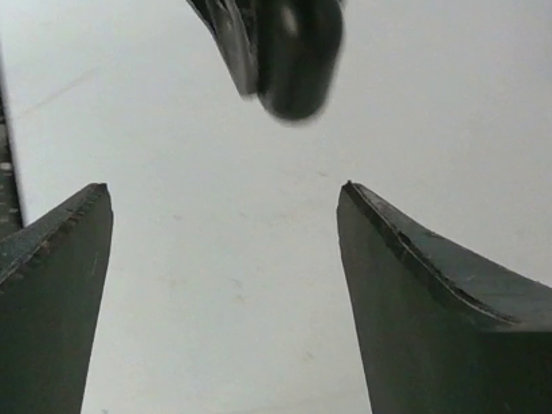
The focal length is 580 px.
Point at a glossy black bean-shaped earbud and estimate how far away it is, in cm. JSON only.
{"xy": [298, 12], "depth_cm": 18.5}
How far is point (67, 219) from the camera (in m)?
0.113
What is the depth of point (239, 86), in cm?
22.9
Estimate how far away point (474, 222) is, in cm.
39.7
